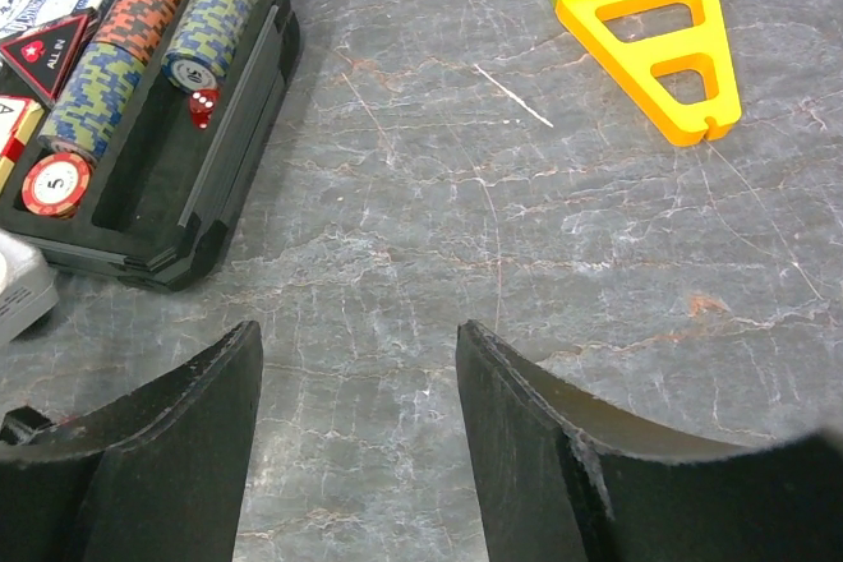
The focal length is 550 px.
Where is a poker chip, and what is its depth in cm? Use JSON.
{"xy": [198, 55], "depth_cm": 31.2}
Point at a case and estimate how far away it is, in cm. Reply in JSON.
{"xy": [150, 227], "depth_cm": 31.6}
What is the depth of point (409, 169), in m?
0.343
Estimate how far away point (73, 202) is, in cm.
30.0
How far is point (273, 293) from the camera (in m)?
0.326
